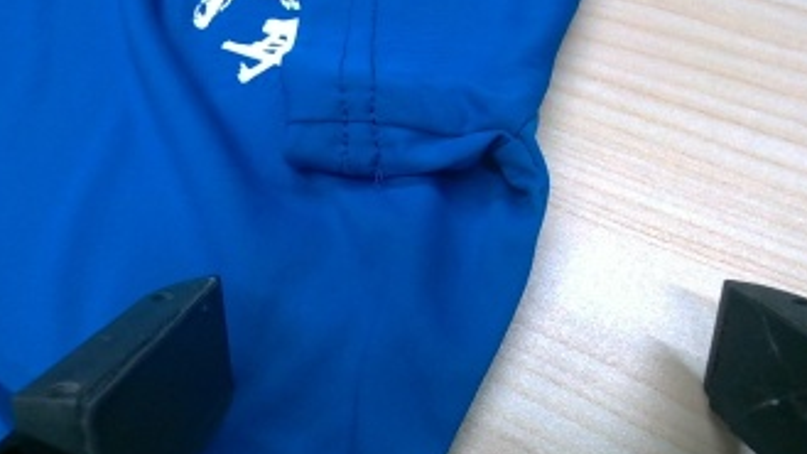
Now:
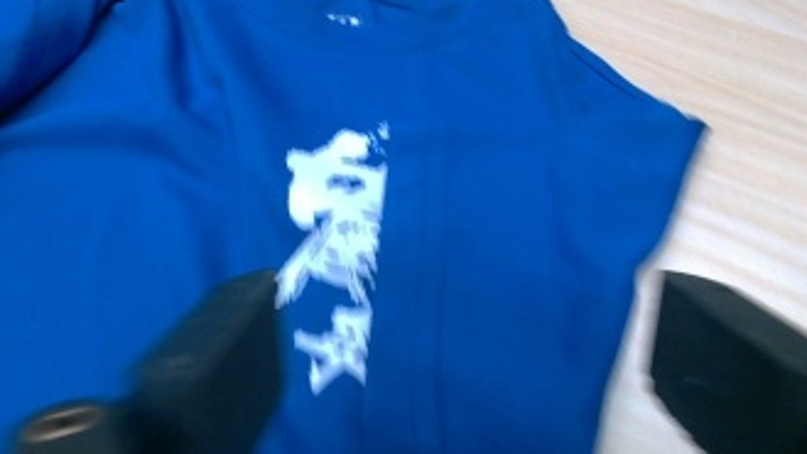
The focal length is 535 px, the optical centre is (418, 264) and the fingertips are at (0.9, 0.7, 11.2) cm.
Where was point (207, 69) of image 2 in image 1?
out of view
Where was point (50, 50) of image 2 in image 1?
out of view
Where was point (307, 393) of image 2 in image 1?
[235, 84]
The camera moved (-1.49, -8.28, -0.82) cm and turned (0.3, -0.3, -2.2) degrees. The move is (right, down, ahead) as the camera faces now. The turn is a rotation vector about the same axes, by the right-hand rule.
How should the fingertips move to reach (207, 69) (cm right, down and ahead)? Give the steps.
Same point in image 1: out of view, so can't triangulate
Depth by eye ≈ 20.7 cm
Right of the camera = (x - centre x) · depth / focal length = (207 - 418) · 20.7 / 535 = -8.2 cm
Down from the camera = (y - centre y) · depth / focal length = (69 - 264) · 20.7 / 535 = -7.5 cm
From the fingertips = (right, down, depth) - fingertips = (-8.2, -7.5, 20.7) - (0.9, 0.7, 11.2) = (-9.1, -8.2, 9.5) cm
Between the fingers? no
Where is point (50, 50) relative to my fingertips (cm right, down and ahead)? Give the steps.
Same point in image 1: out of view, so can't triangulate
Depth by eye ≈ 20.3 cm
Right of the camera ≈ -14.1 cm
Down from the camera ≈ -8.2 cm
From the fingertips = (right, down, depth) - fingertips = (-14.1, -8.2, 20.3) - (0.9, 0.7, 11.2) = (-15.0, -8.9, 9.1) cm
Between the fingers? no
